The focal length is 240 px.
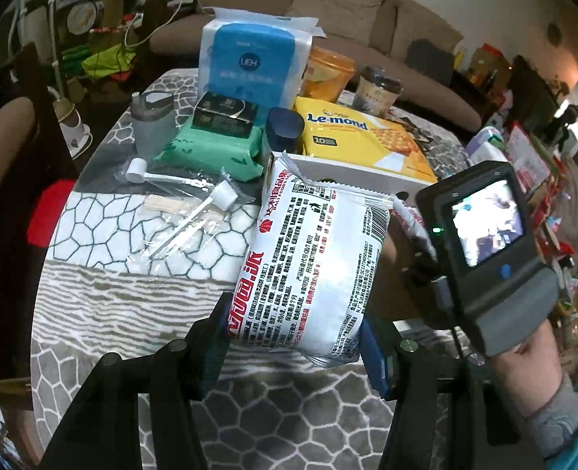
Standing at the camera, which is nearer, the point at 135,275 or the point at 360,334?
the point at 360,334

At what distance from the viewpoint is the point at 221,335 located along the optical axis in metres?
0.09

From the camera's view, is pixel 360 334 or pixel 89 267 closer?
pixel 360 334

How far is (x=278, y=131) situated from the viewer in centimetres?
24.4

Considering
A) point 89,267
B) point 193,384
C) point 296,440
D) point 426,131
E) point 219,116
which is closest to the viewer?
point 193,384

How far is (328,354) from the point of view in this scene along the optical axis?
0.314 ft

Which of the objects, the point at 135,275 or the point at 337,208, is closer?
the point at 337,208

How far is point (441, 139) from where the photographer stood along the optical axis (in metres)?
0.55

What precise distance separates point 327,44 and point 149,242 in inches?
42.42

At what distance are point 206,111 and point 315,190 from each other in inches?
7.96

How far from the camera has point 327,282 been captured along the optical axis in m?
0.09

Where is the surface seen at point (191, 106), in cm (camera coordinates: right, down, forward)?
(-16.8, -22.0, 35.2)

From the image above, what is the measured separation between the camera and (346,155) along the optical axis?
0.27 meters

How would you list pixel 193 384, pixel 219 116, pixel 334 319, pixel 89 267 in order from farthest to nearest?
pixel 219 116 > pixel 89 267 > pixel 334 319 > pixel 193 384

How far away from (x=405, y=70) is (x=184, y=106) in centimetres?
122.9

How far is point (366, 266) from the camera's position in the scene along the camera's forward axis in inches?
3.89

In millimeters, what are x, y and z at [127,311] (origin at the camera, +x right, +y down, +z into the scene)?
(-147, 68, 177)

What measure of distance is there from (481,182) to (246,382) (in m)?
0.23

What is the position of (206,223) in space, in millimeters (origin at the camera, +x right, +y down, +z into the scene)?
(-86, -12, 245)

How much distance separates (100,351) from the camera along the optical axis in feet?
0.49

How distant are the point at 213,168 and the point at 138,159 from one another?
0.09 metres

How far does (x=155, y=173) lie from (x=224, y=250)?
0.414 ft

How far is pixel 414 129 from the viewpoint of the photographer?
16.99 inches
